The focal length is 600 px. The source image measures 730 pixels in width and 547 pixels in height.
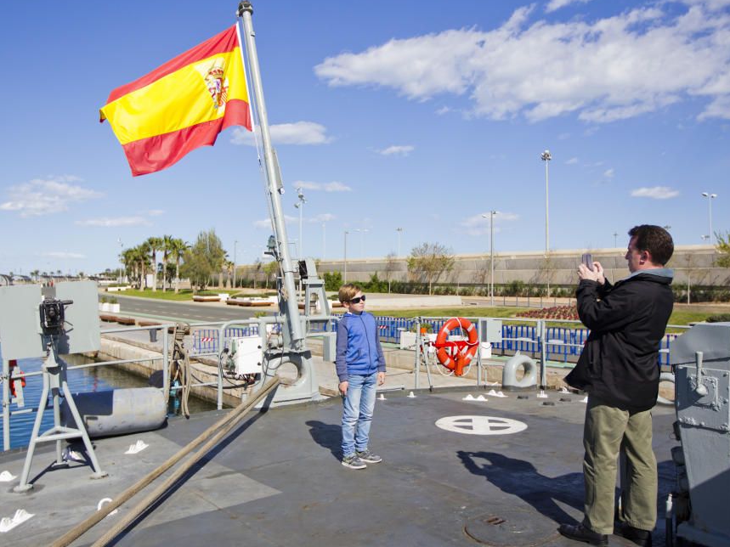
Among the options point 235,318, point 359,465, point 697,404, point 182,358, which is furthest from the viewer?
point 235,318

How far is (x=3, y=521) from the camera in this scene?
4775 mm

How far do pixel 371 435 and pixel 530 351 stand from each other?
13.7 m

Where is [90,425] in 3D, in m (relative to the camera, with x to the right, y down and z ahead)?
(-3.27, 1.82, 7.12)

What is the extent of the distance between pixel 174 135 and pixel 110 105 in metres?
1.04

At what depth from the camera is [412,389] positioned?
446 inches

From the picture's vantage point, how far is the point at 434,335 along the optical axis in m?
14.2

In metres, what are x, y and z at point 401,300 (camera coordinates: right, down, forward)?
(2.95, 2.17, 48.71)

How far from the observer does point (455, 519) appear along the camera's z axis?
4.81 metres

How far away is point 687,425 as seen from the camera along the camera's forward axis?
3840 mm

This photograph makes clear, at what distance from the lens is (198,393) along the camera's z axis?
2219cm

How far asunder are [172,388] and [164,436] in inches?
42.3

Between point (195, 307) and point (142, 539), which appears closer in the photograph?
point (142, 539)

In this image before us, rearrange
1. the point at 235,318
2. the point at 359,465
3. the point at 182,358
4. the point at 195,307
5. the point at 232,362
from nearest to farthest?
the point at 359,465 → the point at 232,362 → the point at 182,358 → the point at 235,318 → the point at 195,307

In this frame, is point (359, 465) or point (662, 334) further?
point (359, 465)

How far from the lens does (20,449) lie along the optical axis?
6950 mm

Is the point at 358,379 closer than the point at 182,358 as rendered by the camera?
Yes

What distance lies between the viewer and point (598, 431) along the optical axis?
406 centimetres

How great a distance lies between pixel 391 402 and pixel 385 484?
14.5 feet

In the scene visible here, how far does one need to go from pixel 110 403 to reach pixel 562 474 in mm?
5155

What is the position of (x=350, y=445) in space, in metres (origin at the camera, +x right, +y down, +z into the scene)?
(-0.15, 1.79, 6.27)

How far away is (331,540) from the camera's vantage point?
4.42 meters

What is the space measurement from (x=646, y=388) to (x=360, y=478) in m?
2.97
